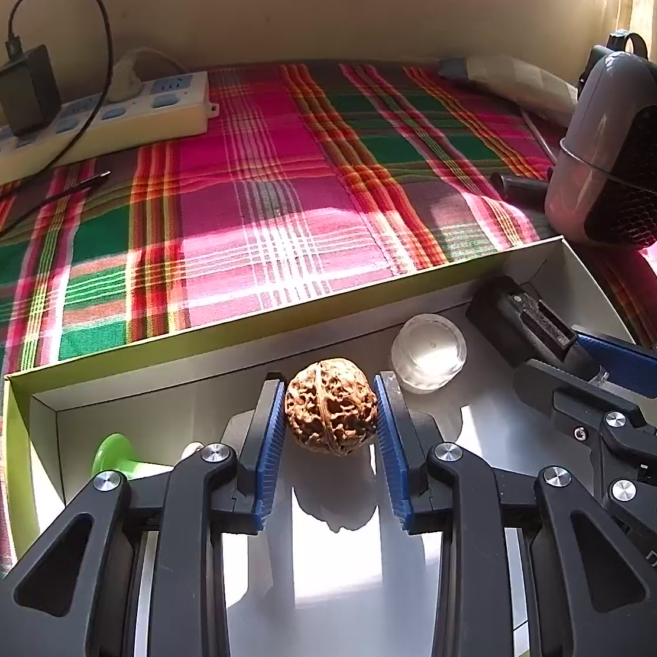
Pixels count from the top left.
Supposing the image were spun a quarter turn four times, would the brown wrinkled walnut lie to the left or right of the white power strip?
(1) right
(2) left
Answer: 1
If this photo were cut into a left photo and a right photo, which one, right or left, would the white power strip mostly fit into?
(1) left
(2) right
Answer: 1
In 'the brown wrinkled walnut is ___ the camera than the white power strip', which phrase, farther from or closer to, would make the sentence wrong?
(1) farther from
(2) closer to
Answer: 1
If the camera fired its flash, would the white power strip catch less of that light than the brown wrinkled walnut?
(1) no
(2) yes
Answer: 2
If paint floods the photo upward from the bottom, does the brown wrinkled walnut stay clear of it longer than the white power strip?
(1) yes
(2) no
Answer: 2
